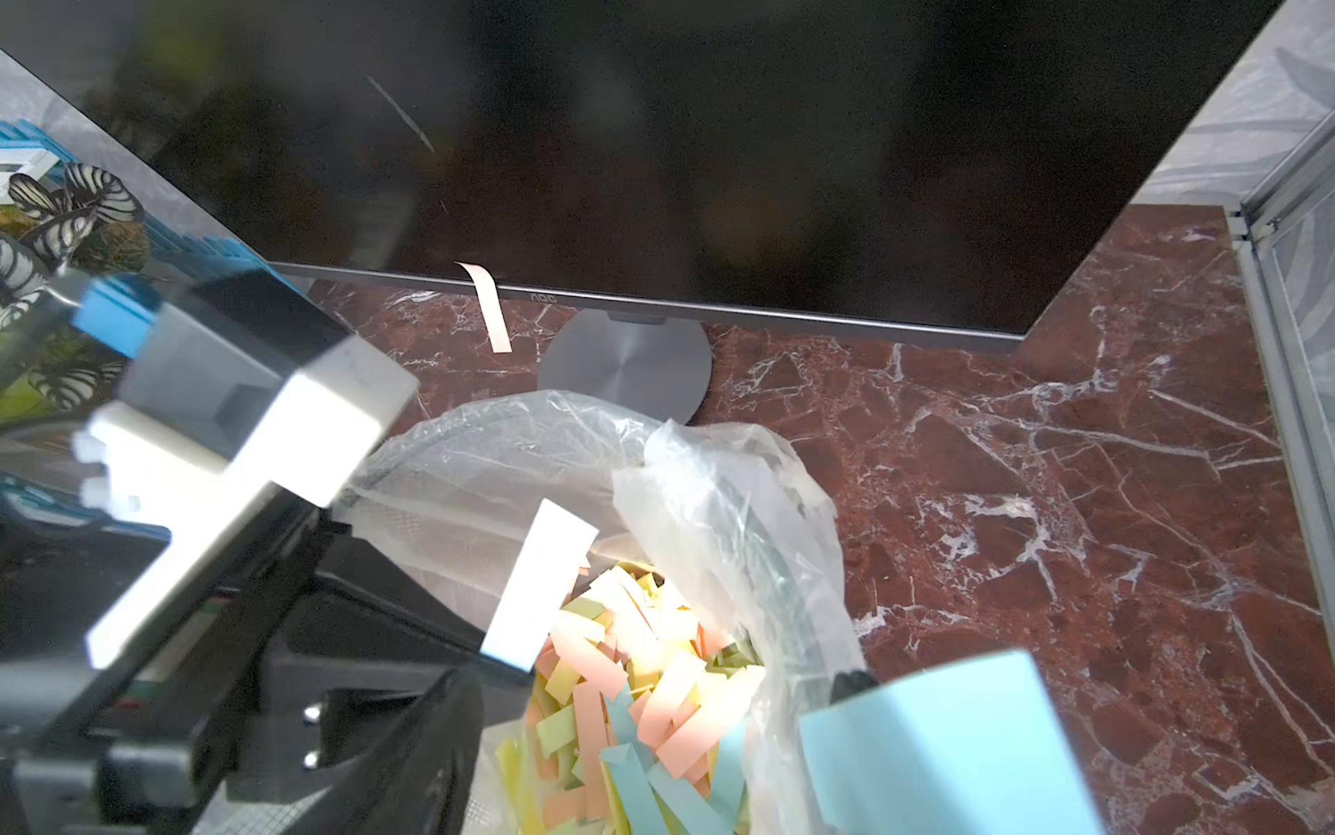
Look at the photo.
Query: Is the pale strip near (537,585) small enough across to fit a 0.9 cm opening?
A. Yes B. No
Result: B
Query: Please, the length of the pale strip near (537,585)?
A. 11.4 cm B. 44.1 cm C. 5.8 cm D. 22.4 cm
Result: C
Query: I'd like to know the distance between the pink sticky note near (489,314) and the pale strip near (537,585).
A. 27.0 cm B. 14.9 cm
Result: A
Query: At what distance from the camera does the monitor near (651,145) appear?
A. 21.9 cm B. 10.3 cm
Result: A
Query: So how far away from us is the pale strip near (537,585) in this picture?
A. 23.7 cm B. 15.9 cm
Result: B
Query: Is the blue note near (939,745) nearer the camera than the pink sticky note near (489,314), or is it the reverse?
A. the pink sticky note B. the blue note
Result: B
